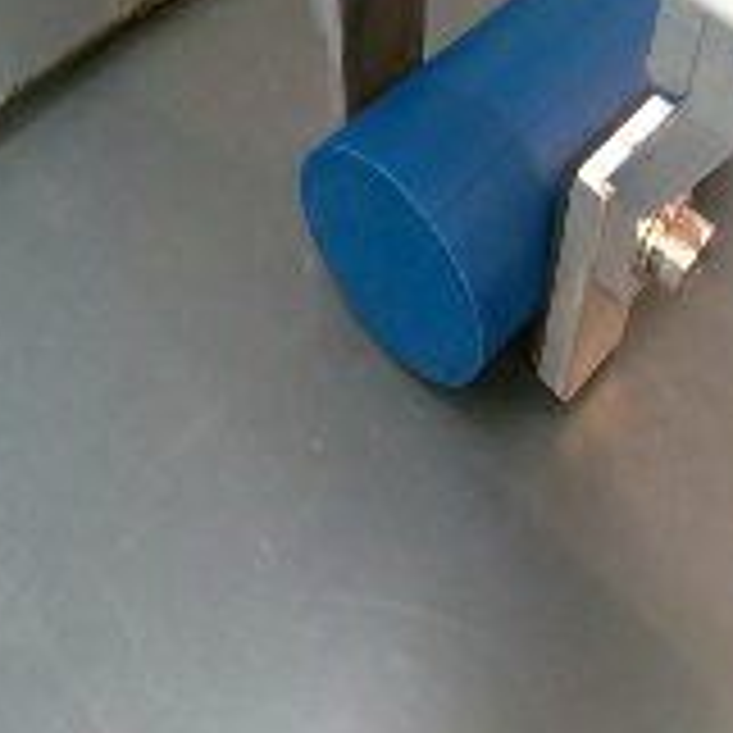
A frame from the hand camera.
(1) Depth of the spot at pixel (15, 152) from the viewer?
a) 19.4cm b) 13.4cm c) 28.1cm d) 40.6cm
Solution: a
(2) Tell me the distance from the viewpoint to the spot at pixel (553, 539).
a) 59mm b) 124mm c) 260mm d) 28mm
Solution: b
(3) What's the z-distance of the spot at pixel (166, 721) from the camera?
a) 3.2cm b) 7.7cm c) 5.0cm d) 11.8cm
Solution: d
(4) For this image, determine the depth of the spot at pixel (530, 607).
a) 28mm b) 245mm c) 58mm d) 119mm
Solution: d
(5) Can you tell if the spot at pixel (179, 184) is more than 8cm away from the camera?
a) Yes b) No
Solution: a
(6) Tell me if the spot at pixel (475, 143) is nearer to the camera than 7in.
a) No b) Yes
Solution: b
